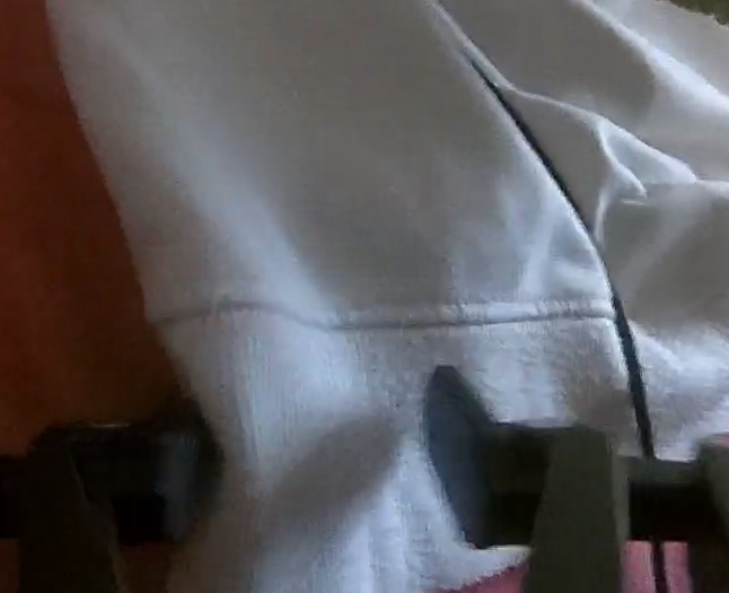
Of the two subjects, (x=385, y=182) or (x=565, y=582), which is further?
(x=385, y=182)

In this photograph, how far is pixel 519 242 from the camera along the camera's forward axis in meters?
0.176

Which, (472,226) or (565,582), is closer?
(565,582)

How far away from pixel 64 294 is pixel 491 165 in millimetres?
92

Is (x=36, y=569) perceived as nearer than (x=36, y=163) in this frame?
Yes

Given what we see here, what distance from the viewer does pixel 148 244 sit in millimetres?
138

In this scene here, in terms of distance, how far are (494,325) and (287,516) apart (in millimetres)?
60

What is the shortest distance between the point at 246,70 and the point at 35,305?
6.1 cm

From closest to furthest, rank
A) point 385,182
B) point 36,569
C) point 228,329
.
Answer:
point 36,569, point 228,329, point 385,182

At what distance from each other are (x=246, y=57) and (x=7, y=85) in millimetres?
50

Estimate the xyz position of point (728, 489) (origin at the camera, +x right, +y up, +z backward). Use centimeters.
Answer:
(4.0, -2.2, -8.4)

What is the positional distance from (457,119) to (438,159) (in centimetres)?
1.1

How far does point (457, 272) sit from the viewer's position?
0.546 feet

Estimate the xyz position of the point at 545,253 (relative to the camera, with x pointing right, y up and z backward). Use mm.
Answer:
(39, 9, -180)

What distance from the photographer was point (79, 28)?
0.477 feet

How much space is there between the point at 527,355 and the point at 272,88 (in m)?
0.075

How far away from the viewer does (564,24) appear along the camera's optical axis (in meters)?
0.235

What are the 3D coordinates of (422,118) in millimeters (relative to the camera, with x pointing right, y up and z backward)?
(12, 37, -172)

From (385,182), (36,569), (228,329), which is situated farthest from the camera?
(385,182)

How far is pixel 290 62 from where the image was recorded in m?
0.164

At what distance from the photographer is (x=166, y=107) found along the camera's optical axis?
0.476 feet

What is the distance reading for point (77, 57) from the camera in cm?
14.5

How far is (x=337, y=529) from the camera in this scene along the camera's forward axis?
141 mm
